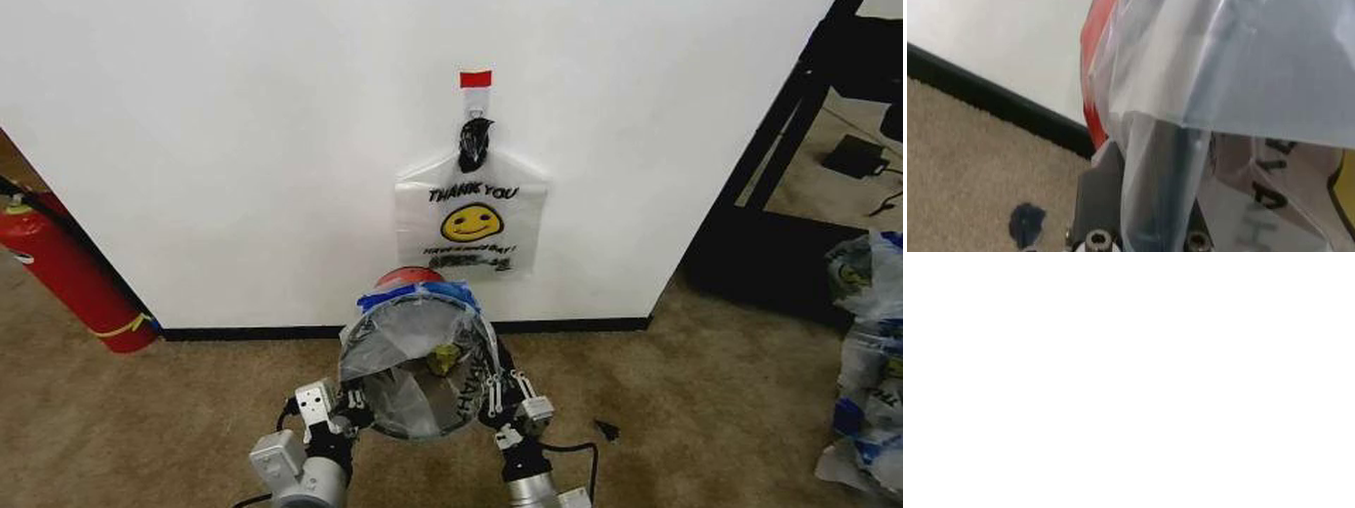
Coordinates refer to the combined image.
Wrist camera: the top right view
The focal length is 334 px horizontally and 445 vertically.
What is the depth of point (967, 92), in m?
0.536
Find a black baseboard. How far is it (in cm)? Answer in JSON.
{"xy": [925, 68], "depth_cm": 51.8}
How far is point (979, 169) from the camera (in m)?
0.506
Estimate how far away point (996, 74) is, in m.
0.517
